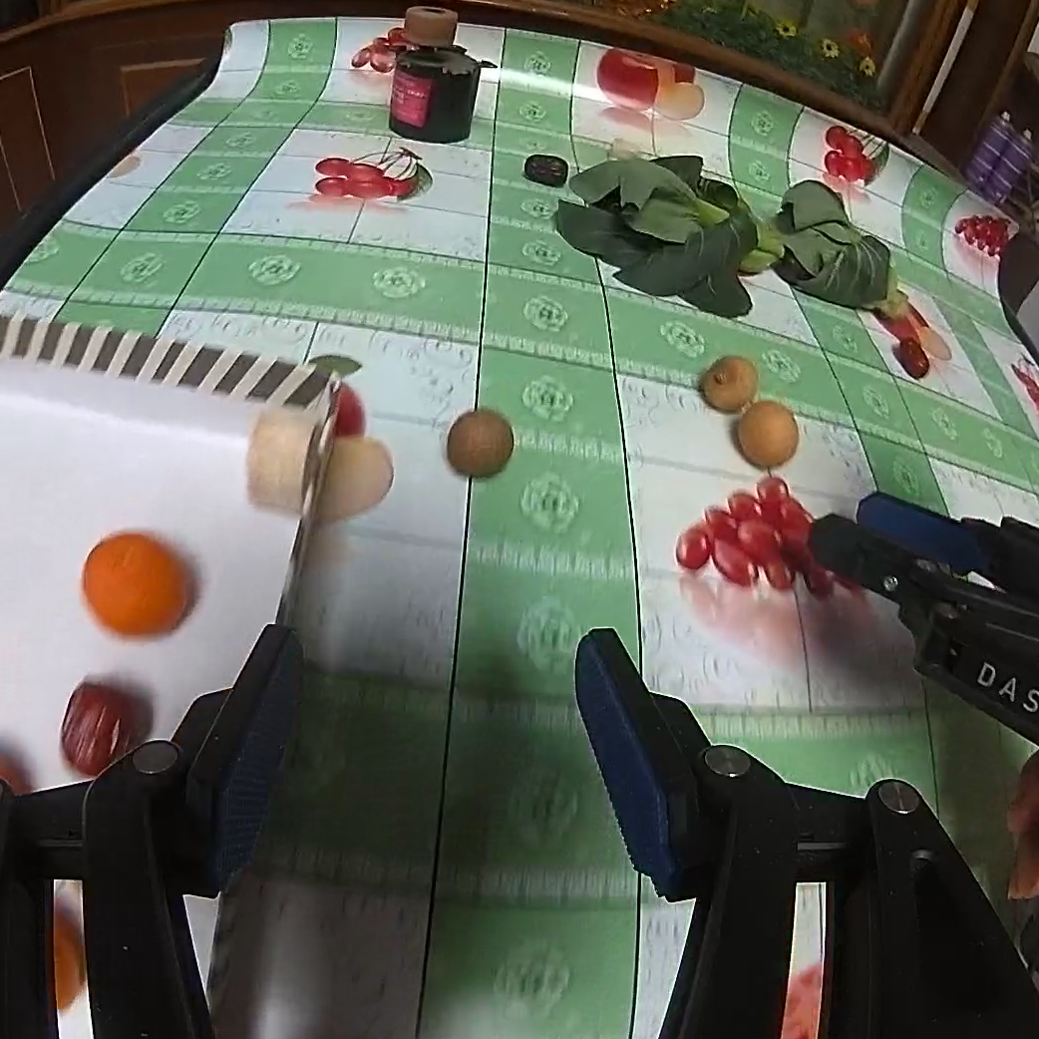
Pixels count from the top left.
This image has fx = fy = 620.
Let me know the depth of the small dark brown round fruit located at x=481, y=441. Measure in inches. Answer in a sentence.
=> The distance between the lens and the small dark brown round fruit located at x=481, y=441 is 8 in.
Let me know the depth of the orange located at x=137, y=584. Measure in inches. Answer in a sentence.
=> The distance between the lens and the orange located at x=137, y=584 is 6 in.
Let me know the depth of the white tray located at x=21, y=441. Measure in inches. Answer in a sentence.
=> The distance between the lens and the white tray located at x=21, y=441 is 7 in.
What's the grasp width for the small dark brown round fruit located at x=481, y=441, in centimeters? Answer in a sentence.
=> The span of the small dark brown round fruit located at x=481, y=441 from edge to edge is 2 cm.
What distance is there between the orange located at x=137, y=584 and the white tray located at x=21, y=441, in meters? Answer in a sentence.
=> The distance from the orange located at x=137, y=584 to the white tray located at x=21, y=441 is 0.09 m.
